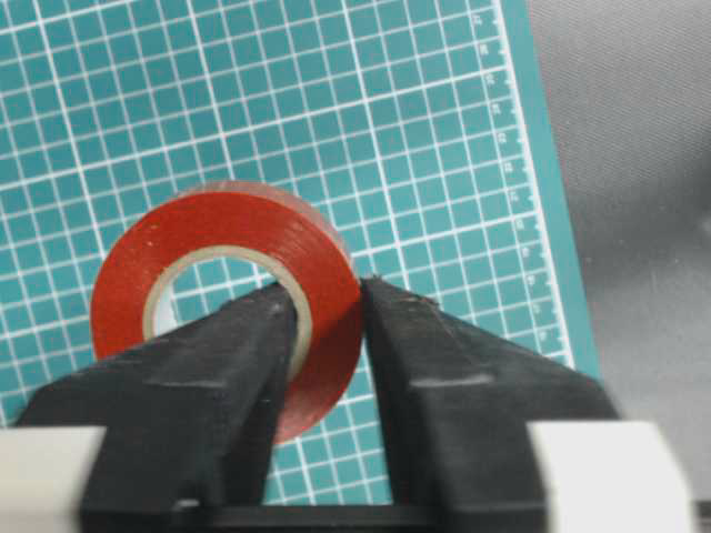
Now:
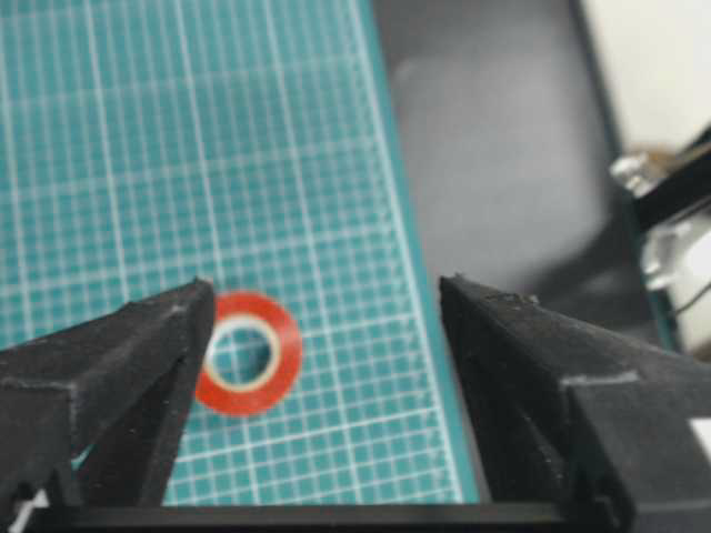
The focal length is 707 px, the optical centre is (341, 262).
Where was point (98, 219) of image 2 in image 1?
[33, 95]
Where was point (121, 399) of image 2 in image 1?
on the gripper
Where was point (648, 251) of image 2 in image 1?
out of view
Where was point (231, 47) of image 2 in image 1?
out of view
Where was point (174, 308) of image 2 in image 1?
on the gripper
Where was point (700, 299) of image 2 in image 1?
out of view
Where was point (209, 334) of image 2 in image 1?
moved
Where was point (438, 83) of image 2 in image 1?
out of view
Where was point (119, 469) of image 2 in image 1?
on the gripper
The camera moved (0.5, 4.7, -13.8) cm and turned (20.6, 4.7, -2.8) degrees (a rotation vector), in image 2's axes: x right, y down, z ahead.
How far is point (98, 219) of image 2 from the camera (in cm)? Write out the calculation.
In image 1: (33, 95)
Lens distortion: small
With the camera's turn undone = (33, 95) rotated by (-20.6, -4.7, 2.8) degrees = (-28, 335)
Disparity in x = -28 - 98 = -126 px
Pixels from centre = -28 - 341 = -369 px
Depth = (focal length × move right - pixels from centre × move ahead) / disparity = (707 × 0.5 - (-369) × (-13.8)) / (-126) = (353.5 - 5092.2) / (-126) = -4738.7 / (-126) = 37.6 cm
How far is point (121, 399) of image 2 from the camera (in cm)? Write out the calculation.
In image 1: it moves with the camera, so can't triangulate
Depth by eye ≈ 10.7 cm
